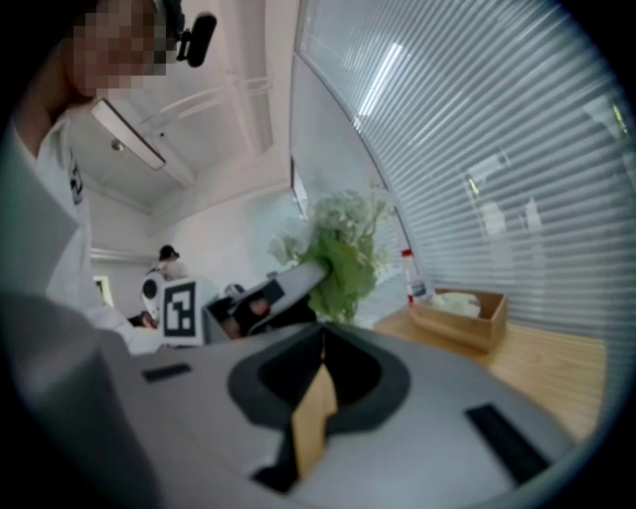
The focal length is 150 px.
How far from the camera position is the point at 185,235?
7.191 feet

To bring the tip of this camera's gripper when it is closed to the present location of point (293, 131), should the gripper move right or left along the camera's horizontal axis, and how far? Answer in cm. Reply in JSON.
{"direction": "left", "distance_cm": 26.8}

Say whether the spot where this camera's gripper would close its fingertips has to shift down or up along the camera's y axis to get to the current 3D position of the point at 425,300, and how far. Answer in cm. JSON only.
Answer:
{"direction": "down", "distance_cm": 9.4}

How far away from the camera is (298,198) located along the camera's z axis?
2.552m

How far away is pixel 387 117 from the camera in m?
0.366

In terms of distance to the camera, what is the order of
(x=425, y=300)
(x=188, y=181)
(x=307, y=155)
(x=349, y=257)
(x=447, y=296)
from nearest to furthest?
(x=349, y=257), (x=447, y=296), (x=425, y=300), (x=307, y=155), (x=188, y=181)

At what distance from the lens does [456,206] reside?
29.6 centimetres

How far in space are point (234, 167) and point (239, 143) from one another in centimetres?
48.6

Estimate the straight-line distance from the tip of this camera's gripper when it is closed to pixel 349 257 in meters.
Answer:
0.069

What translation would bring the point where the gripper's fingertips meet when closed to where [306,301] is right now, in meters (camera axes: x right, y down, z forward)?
(-0.009, 0.002, 0.050)

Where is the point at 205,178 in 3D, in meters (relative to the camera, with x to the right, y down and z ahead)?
(-2.351, -1.474, 2.411)

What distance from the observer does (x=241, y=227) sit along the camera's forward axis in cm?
235.3

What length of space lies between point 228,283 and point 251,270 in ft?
1.560

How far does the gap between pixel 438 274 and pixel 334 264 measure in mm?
467

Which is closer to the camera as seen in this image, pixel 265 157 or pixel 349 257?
pixel 349 257

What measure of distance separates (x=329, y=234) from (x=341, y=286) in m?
0.055

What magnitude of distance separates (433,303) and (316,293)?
0.373 m

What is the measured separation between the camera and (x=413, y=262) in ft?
1.546

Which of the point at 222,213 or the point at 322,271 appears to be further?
the point at 222,213

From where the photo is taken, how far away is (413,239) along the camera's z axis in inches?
19.00

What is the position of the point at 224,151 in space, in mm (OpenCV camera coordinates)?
(-1879, -1927, 2280)

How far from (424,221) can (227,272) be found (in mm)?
2669

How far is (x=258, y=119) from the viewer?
191.7cm

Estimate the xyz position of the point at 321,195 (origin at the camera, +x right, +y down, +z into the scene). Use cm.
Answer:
(0.2, -46.3, 119.6)

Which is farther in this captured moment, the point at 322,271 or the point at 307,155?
the point at 307,155

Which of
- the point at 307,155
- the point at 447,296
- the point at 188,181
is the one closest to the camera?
the point at 447,296

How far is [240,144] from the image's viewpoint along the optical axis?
7.643 feet
